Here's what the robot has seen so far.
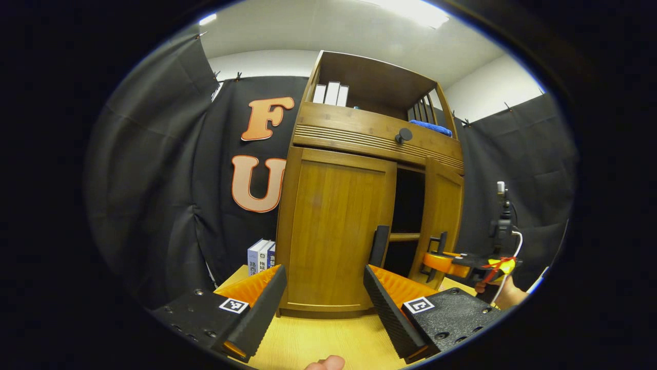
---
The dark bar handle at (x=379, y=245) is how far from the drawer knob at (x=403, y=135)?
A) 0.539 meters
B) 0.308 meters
B

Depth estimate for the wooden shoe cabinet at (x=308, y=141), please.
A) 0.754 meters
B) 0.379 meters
B

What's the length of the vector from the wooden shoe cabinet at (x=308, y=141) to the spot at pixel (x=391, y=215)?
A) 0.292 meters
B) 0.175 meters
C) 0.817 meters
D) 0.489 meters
A

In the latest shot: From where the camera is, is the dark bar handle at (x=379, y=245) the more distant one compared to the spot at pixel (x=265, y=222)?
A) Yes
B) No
B

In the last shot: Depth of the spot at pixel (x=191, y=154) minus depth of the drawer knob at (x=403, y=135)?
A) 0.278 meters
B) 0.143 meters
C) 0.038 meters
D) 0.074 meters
A

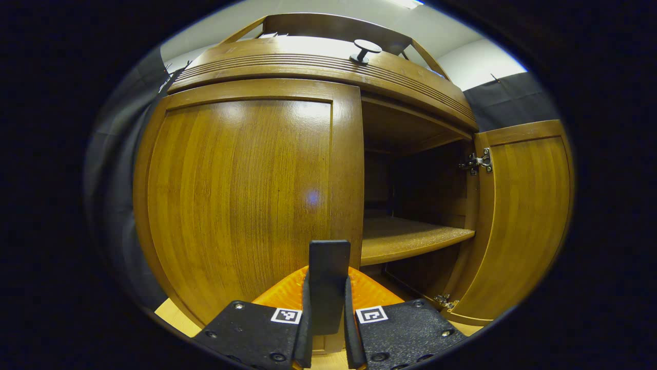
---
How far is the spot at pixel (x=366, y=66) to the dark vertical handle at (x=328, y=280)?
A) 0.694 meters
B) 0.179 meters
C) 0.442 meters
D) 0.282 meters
D

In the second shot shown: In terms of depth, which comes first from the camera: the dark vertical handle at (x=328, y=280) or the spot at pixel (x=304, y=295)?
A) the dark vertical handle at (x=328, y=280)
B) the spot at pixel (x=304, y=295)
B

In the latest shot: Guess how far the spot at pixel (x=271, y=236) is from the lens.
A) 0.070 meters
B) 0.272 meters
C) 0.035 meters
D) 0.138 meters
D

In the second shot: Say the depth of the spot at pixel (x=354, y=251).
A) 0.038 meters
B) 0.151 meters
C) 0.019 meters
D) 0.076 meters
B

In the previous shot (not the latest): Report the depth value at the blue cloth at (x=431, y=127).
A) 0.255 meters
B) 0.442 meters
B

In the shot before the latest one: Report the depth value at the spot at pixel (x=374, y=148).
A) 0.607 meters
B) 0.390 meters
B

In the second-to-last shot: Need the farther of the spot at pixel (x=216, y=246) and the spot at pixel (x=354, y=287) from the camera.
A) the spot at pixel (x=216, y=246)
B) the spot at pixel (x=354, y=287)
A

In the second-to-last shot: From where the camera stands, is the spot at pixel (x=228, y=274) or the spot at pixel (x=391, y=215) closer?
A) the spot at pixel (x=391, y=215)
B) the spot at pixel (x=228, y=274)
A

